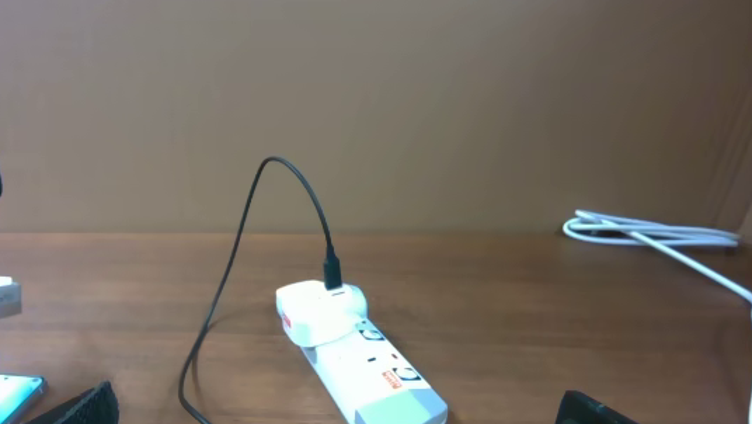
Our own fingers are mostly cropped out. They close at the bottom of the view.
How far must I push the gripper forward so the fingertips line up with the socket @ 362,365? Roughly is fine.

~21 cm.

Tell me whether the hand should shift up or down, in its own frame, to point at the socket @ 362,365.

Down.

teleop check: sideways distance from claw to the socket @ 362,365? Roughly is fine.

Right by 2 cm.

